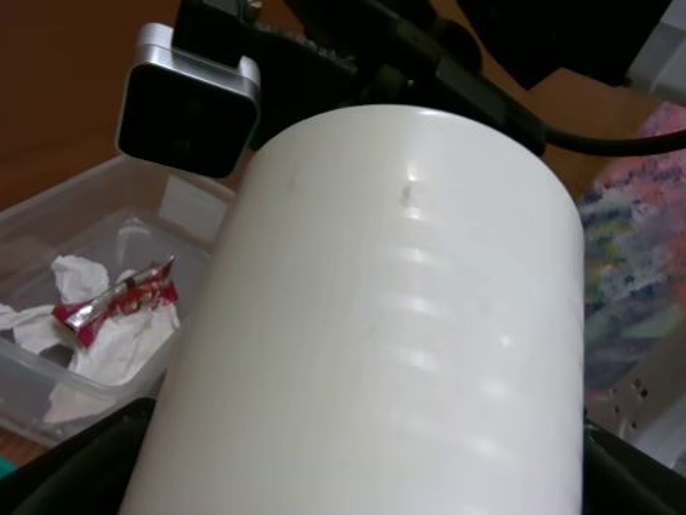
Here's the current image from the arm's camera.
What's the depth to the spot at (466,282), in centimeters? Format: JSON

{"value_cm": 6.9}

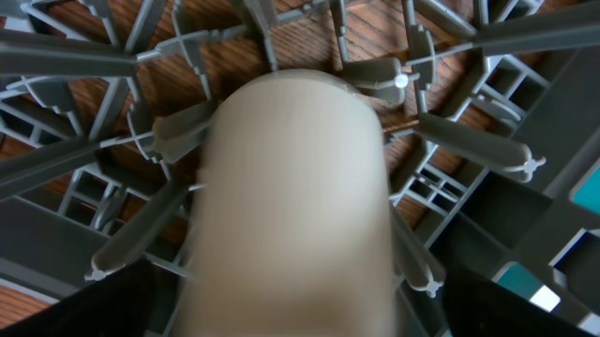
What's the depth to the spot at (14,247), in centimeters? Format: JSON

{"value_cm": 14.7}

